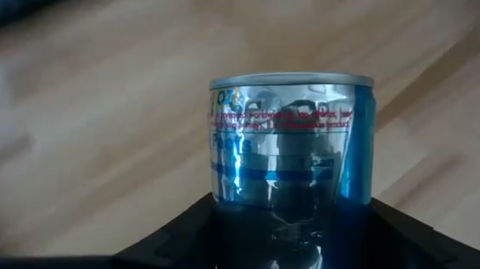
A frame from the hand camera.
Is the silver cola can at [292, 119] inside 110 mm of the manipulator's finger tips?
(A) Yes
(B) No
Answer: A
